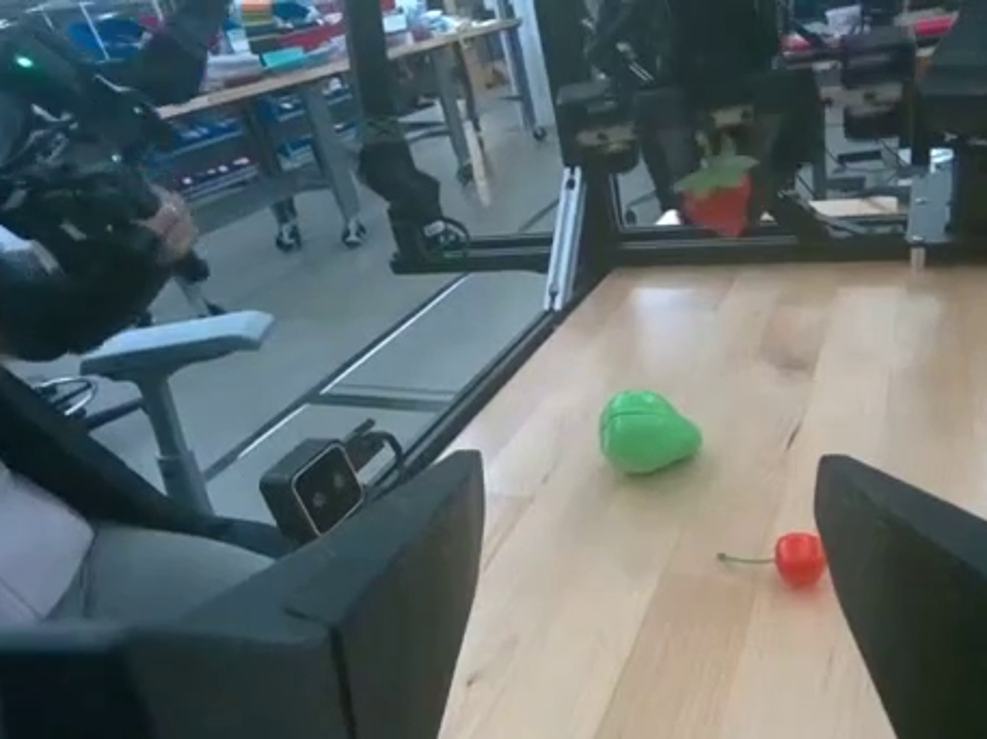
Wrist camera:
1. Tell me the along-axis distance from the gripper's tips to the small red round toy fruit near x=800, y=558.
17.4 centimeters
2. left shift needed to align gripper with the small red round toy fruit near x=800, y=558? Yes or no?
No
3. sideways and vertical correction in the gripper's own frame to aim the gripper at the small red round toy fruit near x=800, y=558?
Right 8.7 centimeters, down 13.0 centimeters
